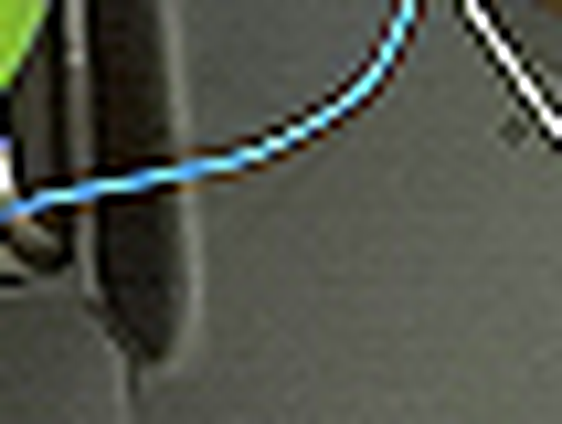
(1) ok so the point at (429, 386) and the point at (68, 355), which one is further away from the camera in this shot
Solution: It's the point at (68, 355).
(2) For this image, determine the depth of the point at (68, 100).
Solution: I'd say 390 millimeters.
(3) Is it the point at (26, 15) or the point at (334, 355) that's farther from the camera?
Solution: The point at (334, 355) is deeper.
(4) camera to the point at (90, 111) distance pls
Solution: 395 millimeters or so.
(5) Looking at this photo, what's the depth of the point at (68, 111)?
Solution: Roughly 391 millimeters.
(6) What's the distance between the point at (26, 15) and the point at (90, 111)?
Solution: About 264 millimeters.
